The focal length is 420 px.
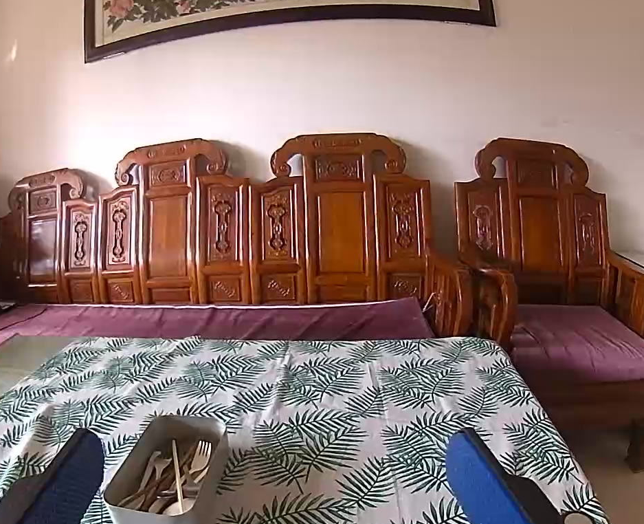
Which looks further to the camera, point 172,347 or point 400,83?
point 400,83

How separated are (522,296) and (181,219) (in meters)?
1.400

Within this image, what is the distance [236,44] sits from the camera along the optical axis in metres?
1.582

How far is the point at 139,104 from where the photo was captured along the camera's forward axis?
65.25 inches

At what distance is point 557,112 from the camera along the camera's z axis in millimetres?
1520

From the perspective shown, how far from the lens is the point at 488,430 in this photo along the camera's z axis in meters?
0.616

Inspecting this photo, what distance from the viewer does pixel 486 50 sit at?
1.501 m

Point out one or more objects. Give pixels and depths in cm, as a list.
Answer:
- tin [167, 523]: 38.3 cm

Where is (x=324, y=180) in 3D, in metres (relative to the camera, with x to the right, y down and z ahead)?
(0.014, -0.315, 1.620)

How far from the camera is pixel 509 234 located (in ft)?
5.089

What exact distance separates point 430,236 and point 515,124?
2.020 feet

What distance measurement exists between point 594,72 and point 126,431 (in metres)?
2.108

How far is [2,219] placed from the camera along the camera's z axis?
1.752 m

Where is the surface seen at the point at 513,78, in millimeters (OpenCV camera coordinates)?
(803, -776, 1514)

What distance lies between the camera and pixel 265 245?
1.638 meters

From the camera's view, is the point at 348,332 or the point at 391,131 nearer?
the point at 348,332

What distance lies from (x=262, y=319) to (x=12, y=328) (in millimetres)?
1058

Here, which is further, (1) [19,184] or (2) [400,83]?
(1) [19,184]
